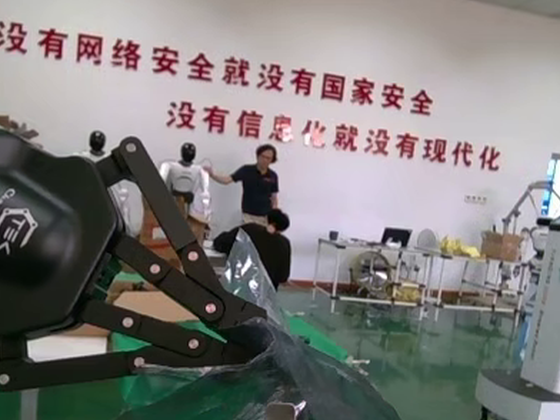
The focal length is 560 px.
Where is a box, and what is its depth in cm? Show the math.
Pixel: (503, 247)
Edges: (482, 243), (519, 248)
Apparent span = √((519 − 482)² + (248 − 243)²) = 37 px
Actual span ≈ 35.4 cm
Distance = focal length × actual span ÷ apparent span = 560 × 35.4 ÷ 37 = 535.8 cm
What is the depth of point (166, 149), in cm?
554.3
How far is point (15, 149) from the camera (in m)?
0.212
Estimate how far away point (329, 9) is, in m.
5.532
